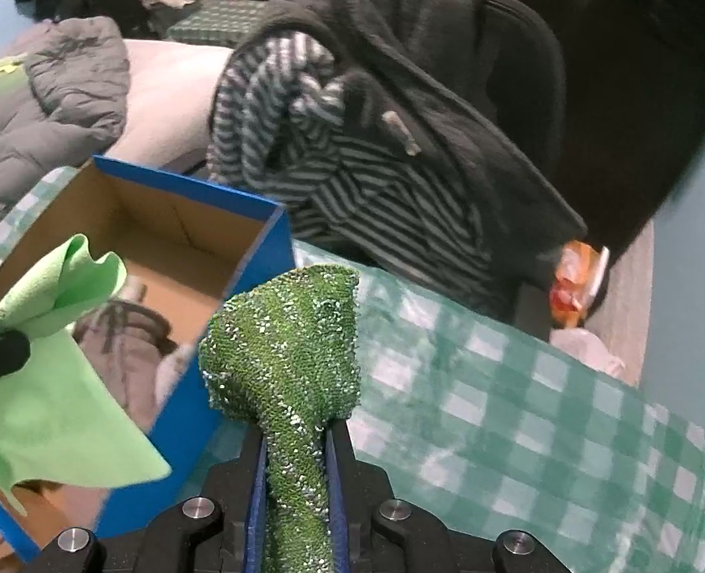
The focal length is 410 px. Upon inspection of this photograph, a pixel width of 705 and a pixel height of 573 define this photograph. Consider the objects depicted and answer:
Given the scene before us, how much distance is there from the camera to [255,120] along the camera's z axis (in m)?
0.50

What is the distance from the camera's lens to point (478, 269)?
1.823 feet

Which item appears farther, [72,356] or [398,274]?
[398,274]

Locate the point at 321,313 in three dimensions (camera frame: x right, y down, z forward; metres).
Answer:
(-0.009, 0.008, 0.117)

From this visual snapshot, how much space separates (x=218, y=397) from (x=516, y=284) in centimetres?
46.6

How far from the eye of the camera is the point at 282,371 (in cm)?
10.4

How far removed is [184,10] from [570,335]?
2.08 meters

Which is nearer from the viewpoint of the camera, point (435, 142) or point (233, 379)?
point (233, 379)

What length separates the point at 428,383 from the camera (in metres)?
0.34

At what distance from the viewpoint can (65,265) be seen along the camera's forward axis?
120 mm

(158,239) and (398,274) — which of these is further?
(398,274)

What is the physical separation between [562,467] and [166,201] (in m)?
0.43

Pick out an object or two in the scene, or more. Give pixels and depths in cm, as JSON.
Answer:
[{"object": "dark-green sparkly knitted scrubbing cloth", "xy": [286, 352], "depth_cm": 10.8}, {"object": "green-and-white checked tablecloth", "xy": [511, 431], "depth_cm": 31.4}]

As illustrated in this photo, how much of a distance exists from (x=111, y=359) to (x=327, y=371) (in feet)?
0.85

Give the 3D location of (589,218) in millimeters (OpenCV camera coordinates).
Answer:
(662, -201, 988)

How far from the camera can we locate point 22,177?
2.373 feet

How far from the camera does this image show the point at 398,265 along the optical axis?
598mm

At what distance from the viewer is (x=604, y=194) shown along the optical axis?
0.90 metres
